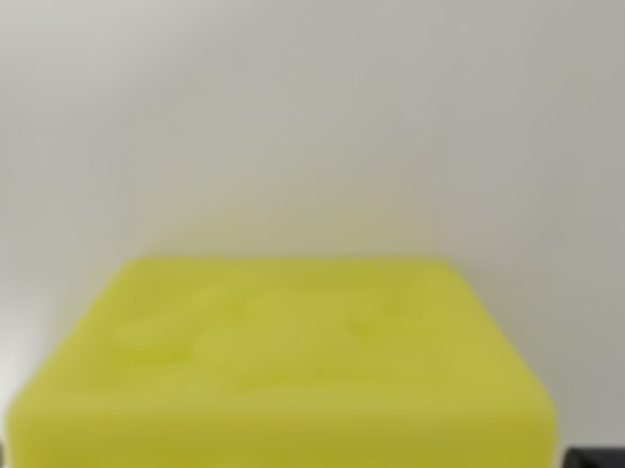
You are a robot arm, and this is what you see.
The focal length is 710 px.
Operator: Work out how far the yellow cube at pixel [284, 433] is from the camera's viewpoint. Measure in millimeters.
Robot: In camera coordinates, the yellow cube at pixel [284, 433] has a depth of 70 millimeters.
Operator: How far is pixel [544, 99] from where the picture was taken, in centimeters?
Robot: The distance between the lens and pixel [544, 99] is 11.5 centimeters.
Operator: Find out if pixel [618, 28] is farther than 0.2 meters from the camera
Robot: nope
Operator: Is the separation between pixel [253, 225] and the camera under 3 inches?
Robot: nope
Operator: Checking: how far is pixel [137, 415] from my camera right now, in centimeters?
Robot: From the viewpoint of this photo, pixel [137, 415] is 6.9 centimeters away.
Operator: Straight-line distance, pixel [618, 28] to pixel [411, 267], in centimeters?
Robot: The direct distance between pixel [618, 28] and pixel [411, 267] works out to 4.8 centimeters.
